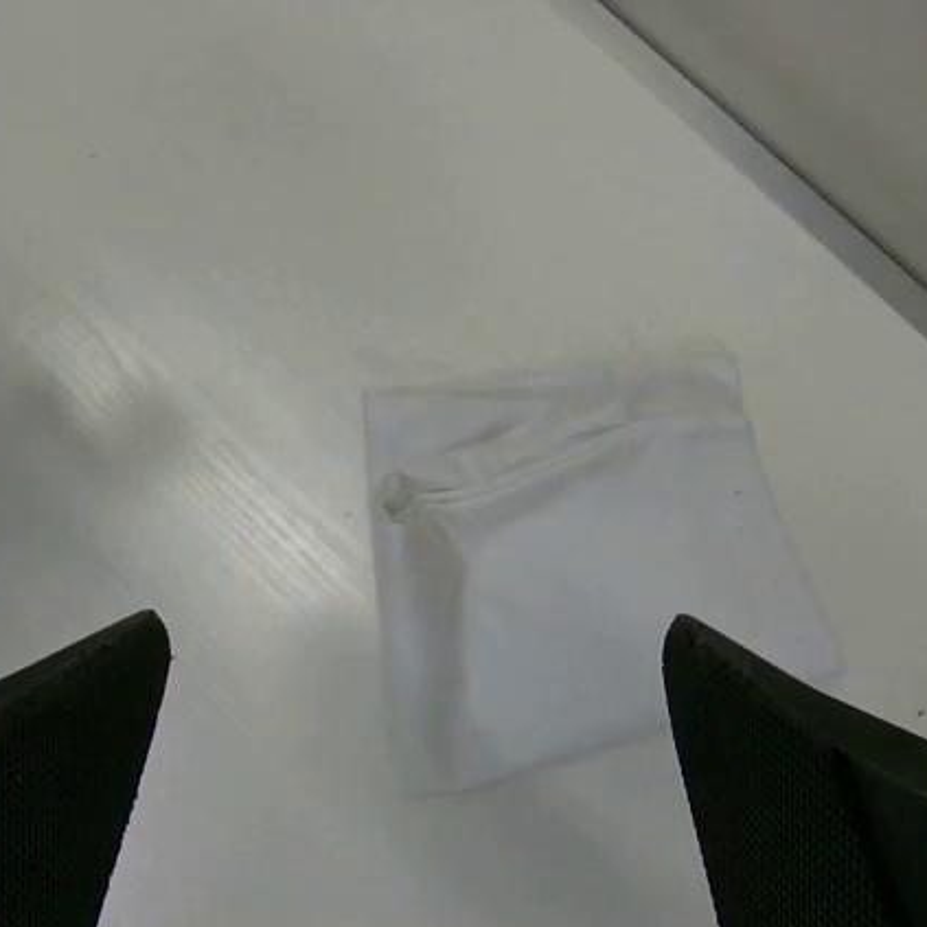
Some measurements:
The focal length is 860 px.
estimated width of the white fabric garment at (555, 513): 19.5 cm
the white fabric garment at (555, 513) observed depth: 40.1 cm
